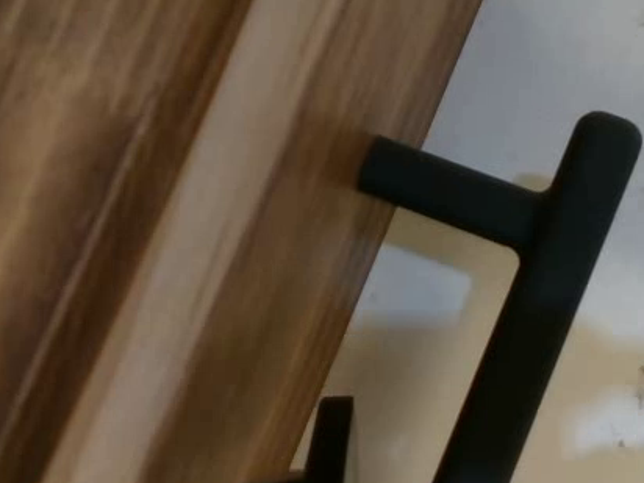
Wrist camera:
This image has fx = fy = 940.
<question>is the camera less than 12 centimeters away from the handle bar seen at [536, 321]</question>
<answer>no</answer>
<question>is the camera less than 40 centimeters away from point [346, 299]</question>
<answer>yes</answer>
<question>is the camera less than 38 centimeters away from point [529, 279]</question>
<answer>yes</answer>
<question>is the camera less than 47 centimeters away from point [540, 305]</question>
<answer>yes</answer>
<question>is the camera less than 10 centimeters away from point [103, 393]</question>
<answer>no</answer>
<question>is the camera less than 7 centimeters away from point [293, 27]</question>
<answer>no</answer>
